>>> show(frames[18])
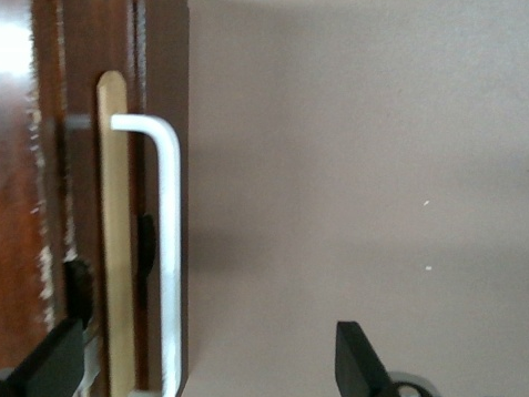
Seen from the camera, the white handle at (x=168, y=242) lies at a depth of 21.4 cm.
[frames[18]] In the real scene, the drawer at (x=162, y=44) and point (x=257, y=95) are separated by 9.9 cm, point to point.
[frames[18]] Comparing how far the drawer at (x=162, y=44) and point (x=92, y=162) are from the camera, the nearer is point (x=92, y=162).
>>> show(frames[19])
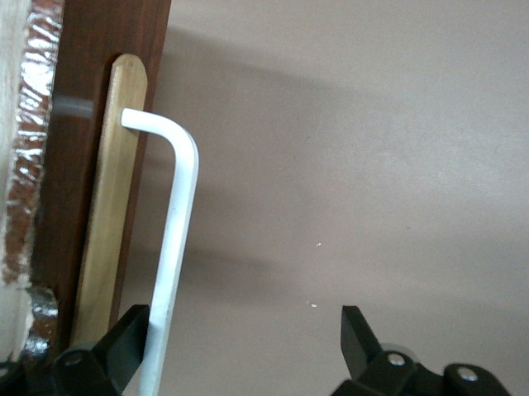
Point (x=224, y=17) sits 26.1 cm from the camera.
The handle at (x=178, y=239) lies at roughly 12.8 cm from the camera.
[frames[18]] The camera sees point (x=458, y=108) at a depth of 33.4 cm.
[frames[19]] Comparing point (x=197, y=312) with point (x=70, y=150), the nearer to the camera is point (x=70, y=150).
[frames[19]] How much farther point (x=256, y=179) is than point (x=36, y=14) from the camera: 17.2 cm.
